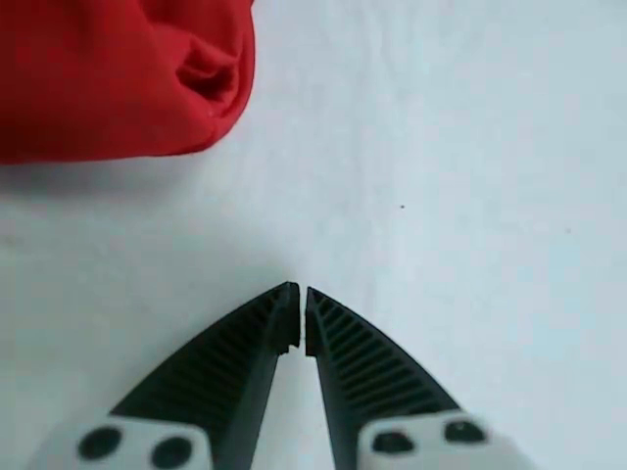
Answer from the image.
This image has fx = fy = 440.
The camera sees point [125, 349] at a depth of 12.0 centimetres.
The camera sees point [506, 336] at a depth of 13.5 centimetres.
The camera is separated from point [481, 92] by 12.8 centimetres.
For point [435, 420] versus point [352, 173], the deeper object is point [352, 173].
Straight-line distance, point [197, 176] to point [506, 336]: 10.2 centimetres.
